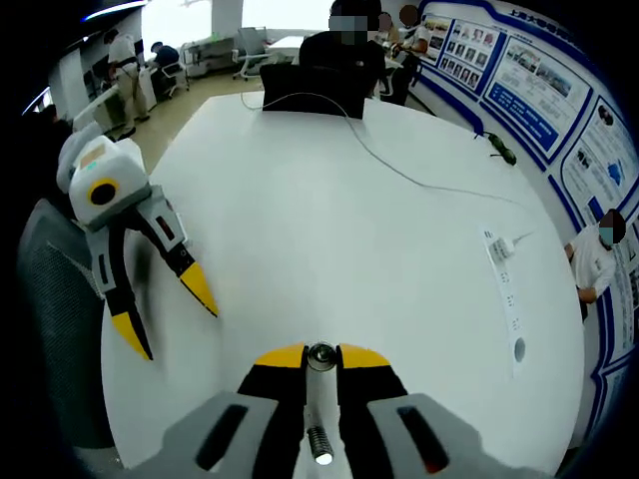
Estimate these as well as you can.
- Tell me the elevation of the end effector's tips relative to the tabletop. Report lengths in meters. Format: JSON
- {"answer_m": 0.067}
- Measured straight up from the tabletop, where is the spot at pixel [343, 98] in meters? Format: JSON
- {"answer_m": 0.042}
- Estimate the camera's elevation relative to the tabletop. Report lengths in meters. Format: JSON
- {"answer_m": 0.205}
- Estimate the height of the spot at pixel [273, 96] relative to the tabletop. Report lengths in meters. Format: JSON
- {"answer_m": 0.035}
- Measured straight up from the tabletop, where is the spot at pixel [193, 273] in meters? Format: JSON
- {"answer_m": 0.041}
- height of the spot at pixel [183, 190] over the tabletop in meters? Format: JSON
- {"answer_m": 0.000}
